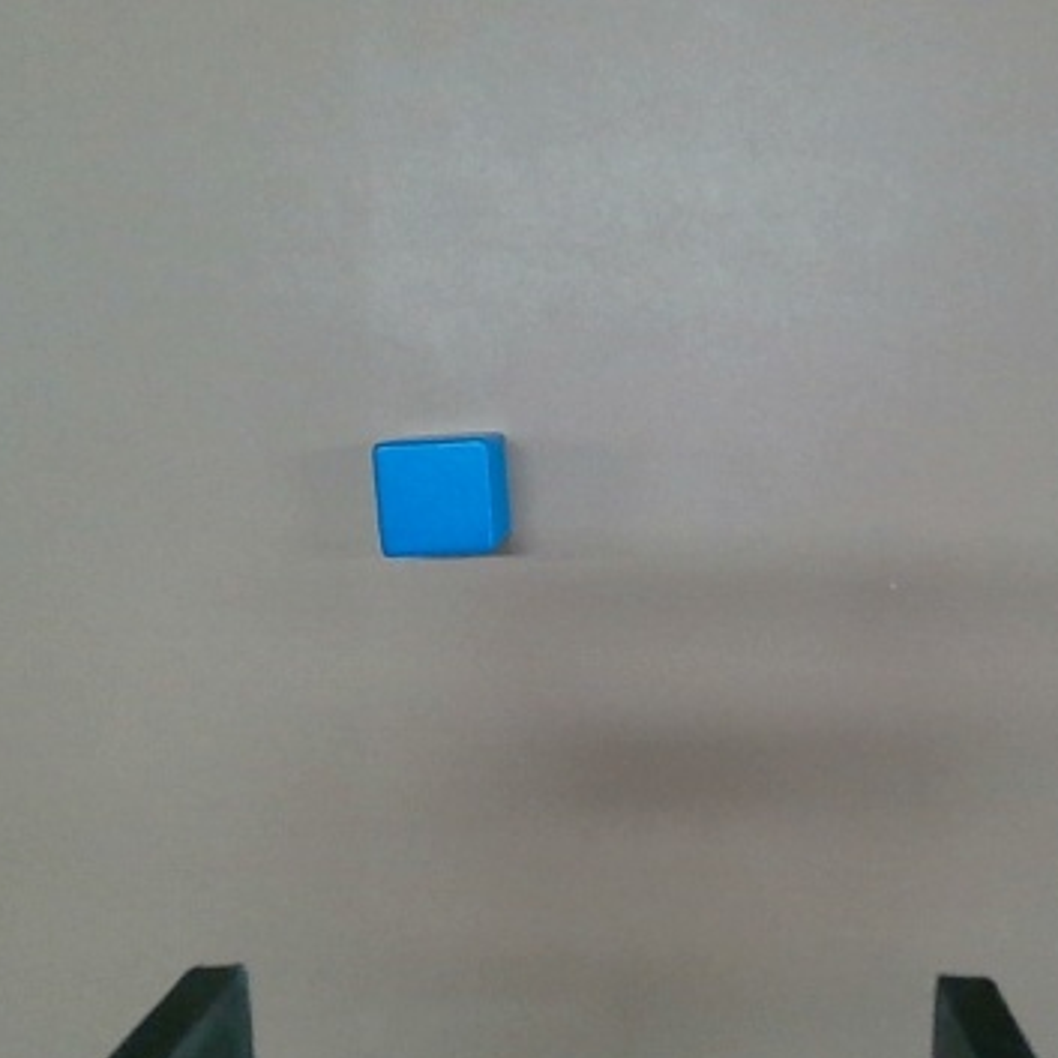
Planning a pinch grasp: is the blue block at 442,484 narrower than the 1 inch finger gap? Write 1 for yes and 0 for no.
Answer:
0
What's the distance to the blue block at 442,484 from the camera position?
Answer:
about 19.7 inches
